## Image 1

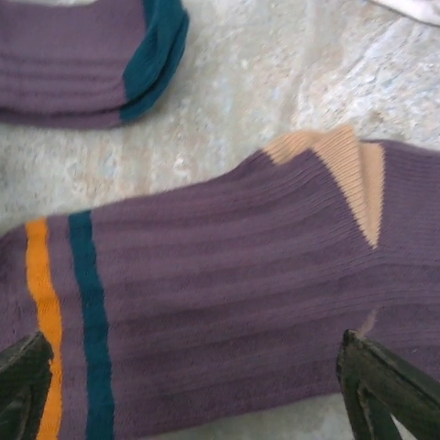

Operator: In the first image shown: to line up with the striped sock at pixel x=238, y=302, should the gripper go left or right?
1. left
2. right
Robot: 2
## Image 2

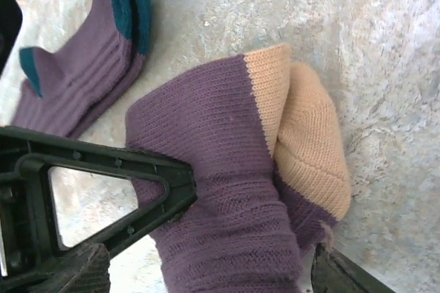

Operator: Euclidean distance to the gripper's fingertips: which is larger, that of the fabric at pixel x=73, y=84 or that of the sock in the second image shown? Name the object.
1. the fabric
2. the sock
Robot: 1
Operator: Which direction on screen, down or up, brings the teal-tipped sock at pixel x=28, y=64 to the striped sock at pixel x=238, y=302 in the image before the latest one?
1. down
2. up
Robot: 1
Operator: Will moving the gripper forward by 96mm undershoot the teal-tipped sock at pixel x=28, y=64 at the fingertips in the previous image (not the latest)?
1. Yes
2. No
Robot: 1
